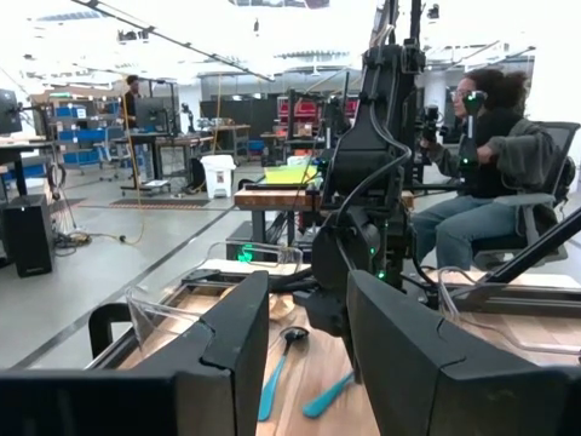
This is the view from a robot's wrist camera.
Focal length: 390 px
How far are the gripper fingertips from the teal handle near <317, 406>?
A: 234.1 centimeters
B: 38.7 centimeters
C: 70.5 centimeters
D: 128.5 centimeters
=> B
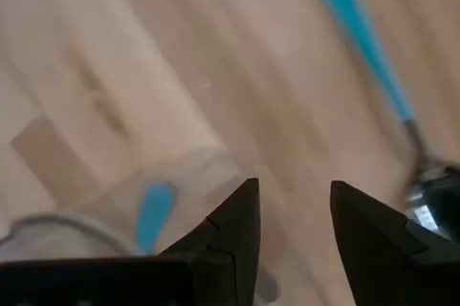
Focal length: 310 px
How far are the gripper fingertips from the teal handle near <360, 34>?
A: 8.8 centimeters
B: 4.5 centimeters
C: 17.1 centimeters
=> A
